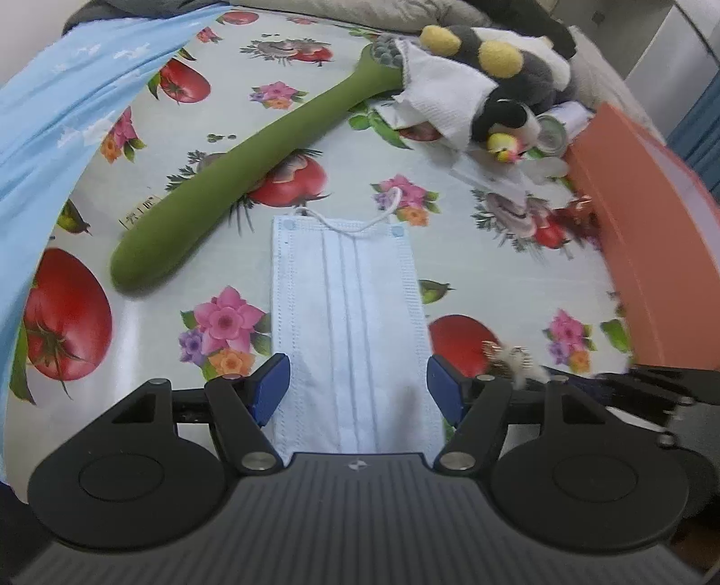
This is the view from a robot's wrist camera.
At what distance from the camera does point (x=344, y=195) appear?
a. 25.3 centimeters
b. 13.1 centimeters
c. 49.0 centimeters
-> a
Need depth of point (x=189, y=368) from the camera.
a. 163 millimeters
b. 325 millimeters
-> a
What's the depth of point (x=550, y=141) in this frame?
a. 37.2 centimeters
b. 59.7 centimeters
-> a
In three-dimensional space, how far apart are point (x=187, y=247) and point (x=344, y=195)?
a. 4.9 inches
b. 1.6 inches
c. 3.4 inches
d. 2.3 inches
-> a
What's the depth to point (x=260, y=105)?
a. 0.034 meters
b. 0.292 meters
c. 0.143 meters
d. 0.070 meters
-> b
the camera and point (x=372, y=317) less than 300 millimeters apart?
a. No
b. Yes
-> b
